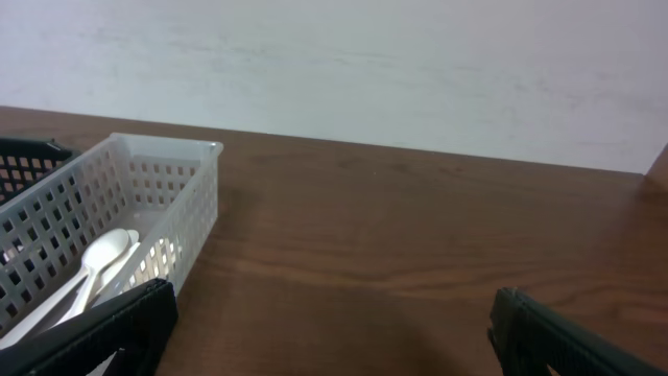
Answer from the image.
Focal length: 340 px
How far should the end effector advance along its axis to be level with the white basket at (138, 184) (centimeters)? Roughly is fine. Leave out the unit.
27

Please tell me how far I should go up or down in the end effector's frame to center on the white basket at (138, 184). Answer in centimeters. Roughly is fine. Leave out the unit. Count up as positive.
-8

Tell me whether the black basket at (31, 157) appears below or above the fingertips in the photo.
above

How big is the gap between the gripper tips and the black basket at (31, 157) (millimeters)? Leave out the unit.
382

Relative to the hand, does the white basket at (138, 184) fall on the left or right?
left

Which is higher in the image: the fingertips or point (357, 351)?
the fingertips

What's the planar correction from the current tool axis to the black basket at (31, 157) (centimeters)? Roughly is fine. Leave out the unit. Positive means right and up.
-30, -4

